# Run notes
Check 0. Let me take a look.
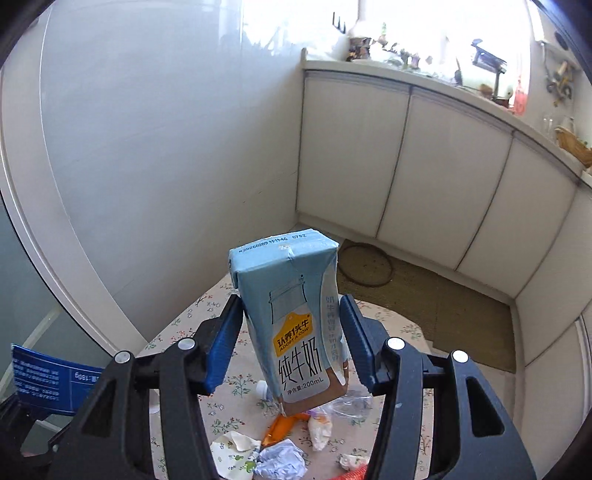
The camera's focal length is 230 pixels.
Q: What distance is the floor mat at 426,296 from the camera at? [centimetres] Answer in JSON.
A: {"estimate_cm": 83.4}
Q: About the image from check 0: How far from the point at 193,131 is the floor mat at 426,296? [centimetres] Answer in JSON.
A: {"estimate_cm": 100.6}
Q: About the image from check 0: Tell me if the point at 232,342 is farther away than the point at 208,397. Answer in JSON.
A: {"estimate": false}
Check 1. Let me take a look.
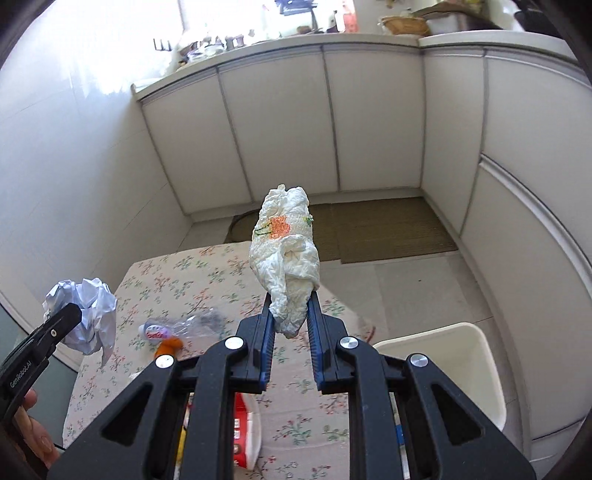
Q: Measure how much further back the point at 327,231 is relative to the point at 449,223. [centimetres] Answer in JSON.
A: {"estimate_cm": 21.5}
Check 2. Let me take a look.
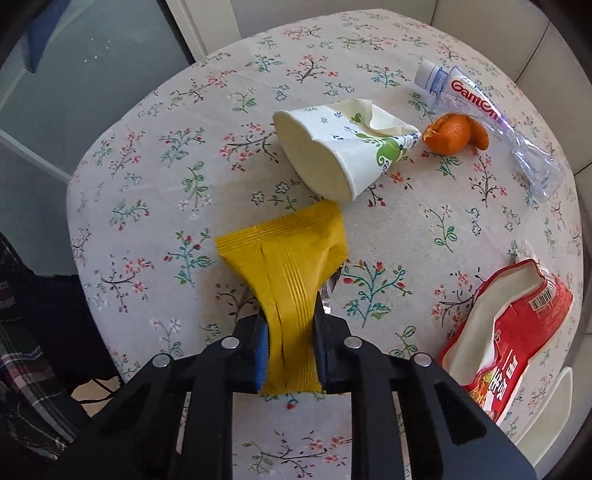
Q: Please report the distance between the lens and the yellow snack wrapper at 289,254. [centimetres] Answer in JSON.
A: {"estimate_cm": 11.7}
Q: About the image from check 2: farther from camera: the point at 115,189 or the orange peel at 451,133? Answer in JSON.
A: {"estimate": "point at 115,189"}
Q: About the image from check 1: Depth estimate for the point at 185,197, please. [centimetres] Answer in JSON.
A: {"estimate_cm": 105.0}
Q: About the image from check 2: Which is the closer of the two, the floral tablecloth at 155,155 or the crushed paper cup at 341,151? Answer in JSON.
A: {"estimate": "crushed paper cup"}
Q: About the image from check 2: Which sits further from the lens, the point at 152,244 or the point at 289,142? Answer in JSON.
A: {"estimate": "point at 152,244"}
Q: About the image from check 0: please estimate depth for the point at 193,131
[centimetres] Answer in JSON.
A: {"estimate_cm": 43.6}
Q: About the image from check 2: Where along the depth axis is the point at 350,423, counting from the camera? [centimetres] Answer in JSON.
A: {"estimate_cm": 11.6}
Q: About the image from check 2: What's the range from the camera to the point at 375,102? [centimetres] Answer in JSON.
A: {"estimate_cm": 16.7}
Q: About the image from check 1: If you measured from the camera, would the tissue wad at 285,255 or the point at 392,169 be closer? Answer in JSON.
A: {"estimate": "tissue wad at 285,255"}
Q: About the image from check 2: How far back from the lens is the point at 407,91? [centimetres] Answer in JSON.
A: {"estimate_cm": 16.8}
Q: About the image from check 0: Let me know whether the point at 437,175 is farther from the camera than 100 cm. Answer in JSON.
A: {"estimate": false}
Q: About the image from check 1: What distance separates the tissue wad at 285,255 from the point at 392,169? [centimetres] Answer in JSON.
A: {"estimate_cm": 96.2}
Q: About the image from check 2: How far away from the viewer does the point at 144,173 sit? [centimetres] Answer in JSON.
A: {"estimate_cm": 17.6}
